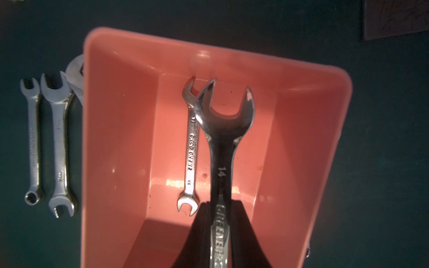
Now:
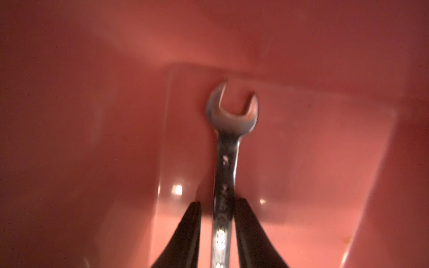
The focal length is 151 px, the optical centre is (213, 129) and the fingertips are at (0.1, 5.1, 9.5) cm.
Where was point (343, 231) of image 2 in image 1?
[257, 164]
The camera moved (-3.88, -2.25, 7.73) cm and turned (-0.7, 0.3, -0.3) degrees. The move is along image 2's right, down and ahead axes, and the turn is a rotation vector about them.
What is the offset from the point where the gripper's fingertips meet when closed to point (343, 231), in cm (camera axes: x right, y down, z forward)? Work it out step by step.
In image 1: (257, 164)
Lens distortion: small
With the camera's turn undone = (257, 164) rotated by (0.7, -0.3, 0.3) degrees = (256, 162)
Disparity in x = 256 − 343 = -87 px
Pixels from centre = 256 − 213 = 43 px
Depth = (focal length × move right − pixels from centre × move ahead) ÷ disparity = (151 × (-3.88) − 43 × 7.73) ÷ (-87) = (-585.88 − 332.39) ÷ (-87) = -918.27 ÷ (-87) = 10.6 cm
Right of the camera ≈ 9.2 cm
Down from the camera ≈ 6.7 cm
From the fingertips = (right, down, depth) − fingertips = (9.2, 6.7, 10.6) − (0.1, 5.1, 9.5) = (9.1, 1.6, 1.1) cm
Between the fingers? no
